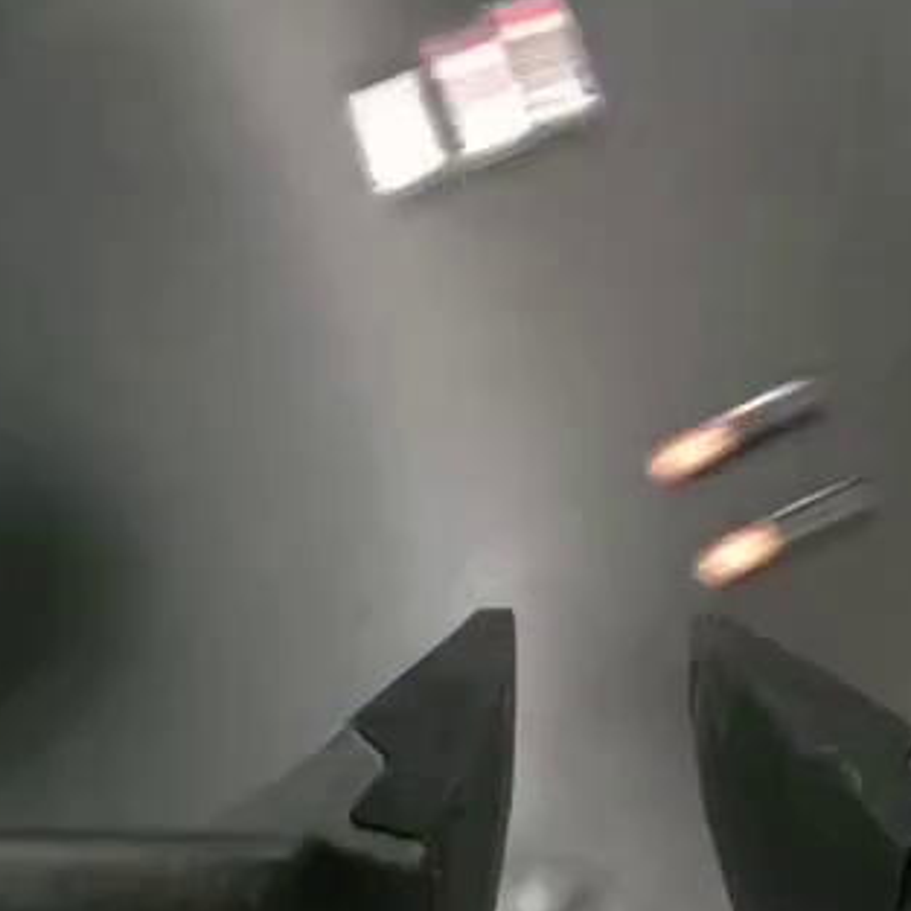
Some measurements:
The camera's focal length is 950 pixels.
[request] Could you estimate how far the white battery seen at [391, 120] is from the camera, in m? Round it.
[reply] I'd say 0.28 m.
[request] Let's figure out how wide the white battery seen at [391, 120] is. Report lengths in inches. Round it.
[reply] Roughly 1 in.
